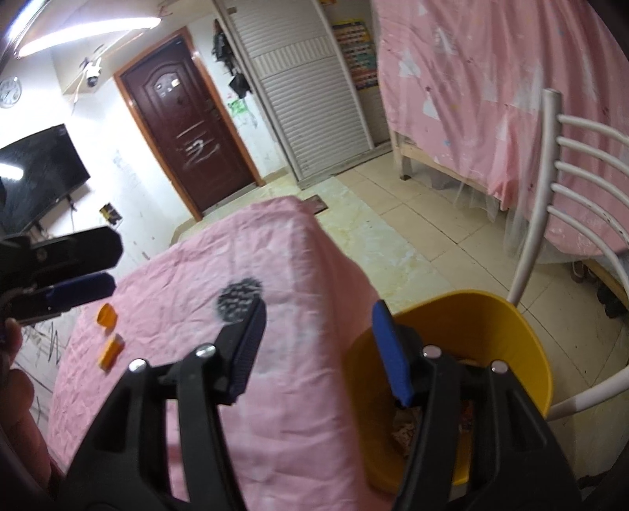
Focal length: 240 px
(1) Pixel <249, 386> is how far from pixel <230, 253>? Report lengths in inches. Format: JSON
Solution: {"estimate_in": 6.4}
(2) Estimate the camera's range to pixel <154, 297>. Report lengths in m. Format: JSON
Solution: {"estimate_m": 0.263}
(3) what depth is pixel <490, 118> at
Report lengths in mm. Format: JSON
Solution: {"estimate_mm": 730}
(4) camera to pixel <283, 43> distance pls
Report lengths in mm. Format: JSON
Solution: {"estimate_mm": 1338}
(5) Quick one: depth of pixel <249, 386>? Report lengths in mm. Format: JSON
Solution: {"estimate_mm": 139}
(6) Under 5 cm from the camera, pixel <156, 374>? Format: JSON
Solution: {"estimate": false}
